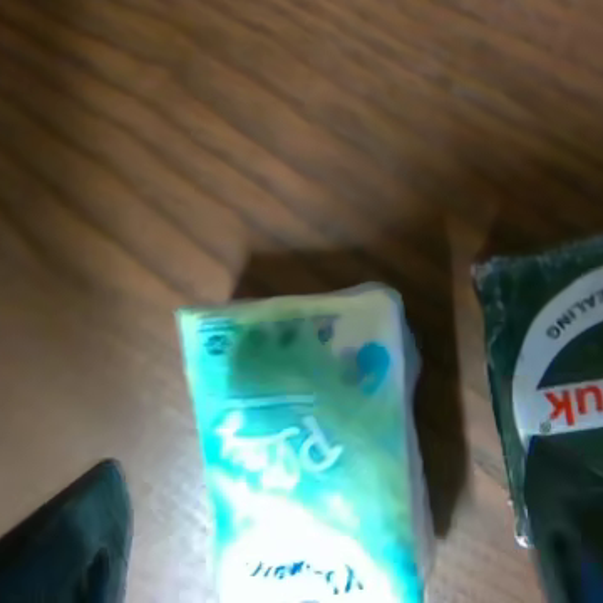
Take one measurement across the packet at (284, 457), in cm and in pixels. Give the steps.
Real size ≈ 4.8 cm
Edges: (204, 468), (414, 440)
Apparent size = sqrt((414 - 204)^2 + (468 - 440)^2) = 212 px
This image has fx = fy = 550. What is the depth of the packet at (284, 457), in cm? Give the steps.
Distance = focal length * real size / apparent size = 550 * 4.8 / 212 = 12.5 cm
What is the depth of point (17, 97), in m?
0.164
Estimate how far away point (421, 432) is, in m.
0.142
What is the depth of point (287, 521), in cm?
12.3
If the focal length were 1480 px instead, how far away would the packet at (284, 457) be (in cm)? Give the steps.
Distance = focal length * real size / apparent size = 1480 * 4.8 / 212 = 33.5 cm
